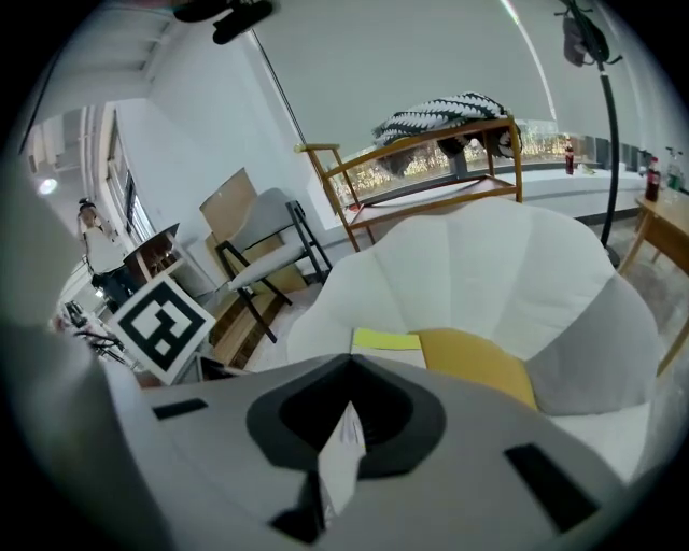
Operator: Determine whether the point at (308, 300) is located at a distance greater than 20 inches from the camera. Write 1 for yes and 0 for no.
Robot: 1
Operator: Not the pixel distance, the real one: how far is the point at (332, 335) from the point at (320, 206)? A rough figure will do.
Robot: 34 inches
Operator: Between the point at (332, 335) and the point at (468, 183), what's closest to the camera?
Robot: the point at (332, 335)
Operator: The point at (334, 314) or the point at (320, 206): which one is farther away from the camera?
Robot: the point at (320, 206)
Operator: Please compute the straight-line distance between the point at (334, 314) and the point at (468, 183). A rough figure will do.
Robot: 32 inches
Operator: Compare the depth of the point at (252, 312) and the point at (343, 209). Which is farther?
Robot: the point at (343, 209)
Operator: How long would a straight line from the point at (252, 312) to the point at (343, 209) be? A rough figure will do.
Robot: 37 inches
